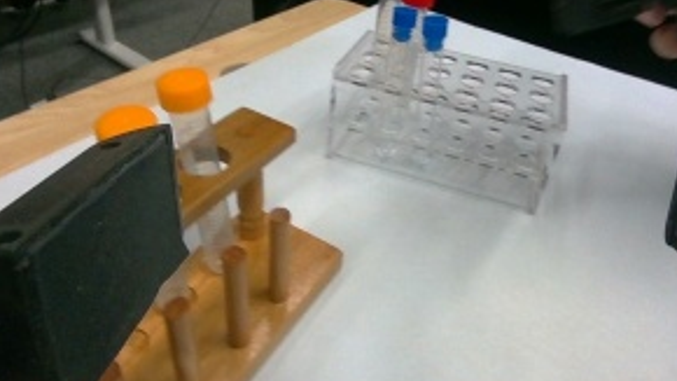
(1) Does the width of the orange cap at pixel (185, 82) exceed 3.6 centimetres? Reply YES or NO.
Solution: NO
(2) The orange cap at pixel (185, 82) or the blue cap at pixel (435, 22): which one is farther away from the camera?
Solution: The blue cap lies farther out.
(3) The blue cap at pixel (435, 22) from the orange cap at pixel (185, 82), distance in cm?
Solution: About 16.6 centimetres.
